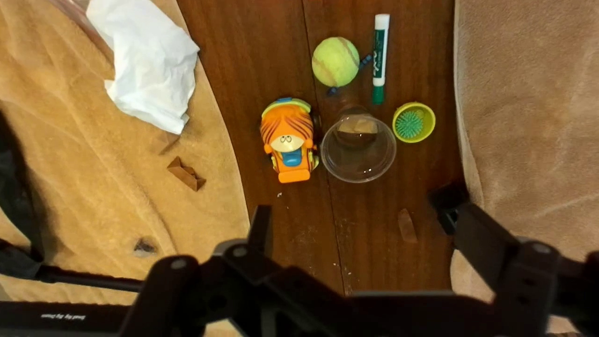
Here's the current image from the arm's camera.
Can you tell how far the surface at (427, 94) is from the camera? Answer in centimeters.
About 50 cm.
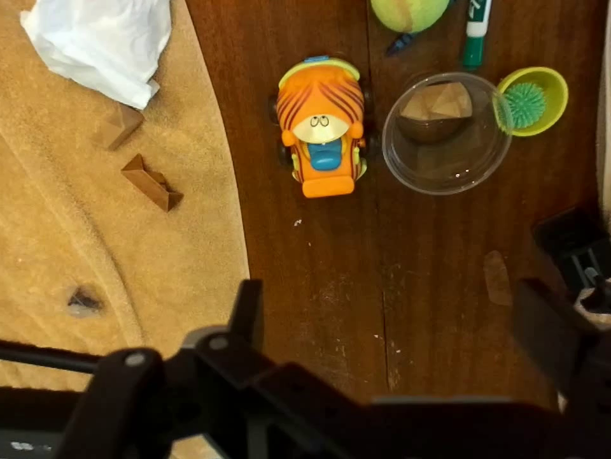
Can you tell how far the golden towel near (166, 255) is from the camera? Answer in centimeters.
About 56 cm.
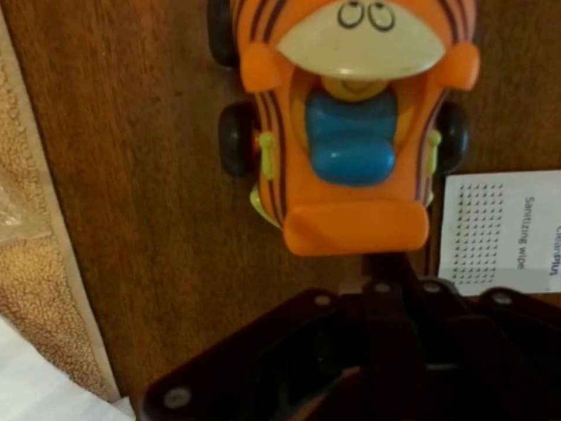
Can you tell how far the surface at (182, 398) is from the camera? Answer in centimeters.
About 8 cm.
